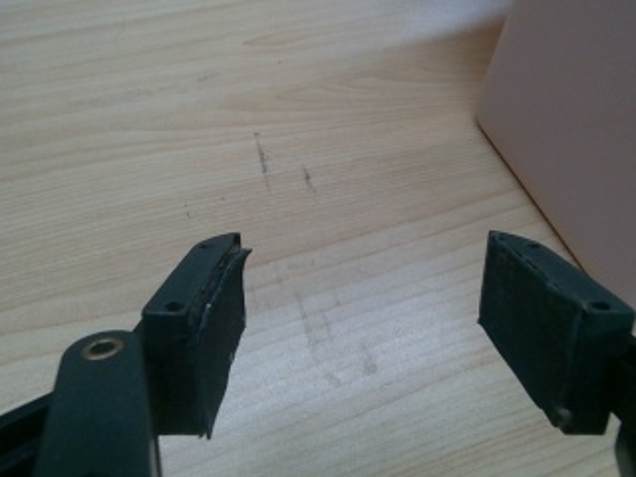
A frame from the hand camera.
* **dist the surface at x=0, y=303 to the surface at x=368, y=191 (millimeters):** 178
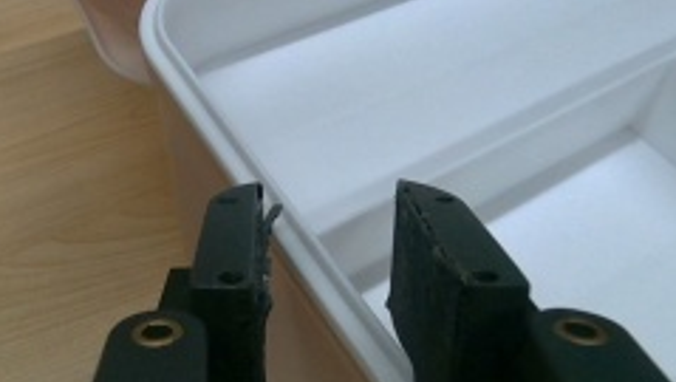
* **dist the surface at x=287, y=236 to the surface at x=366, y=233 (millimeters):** 43
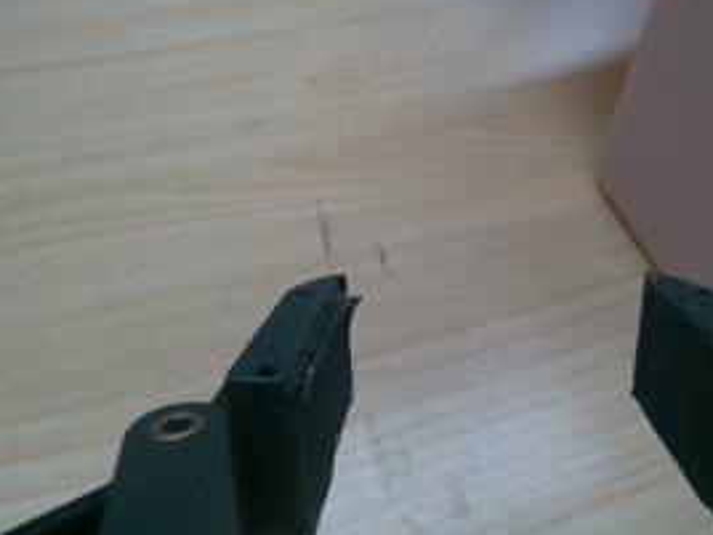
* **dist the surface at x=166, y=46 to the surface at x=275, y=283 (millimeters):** 167
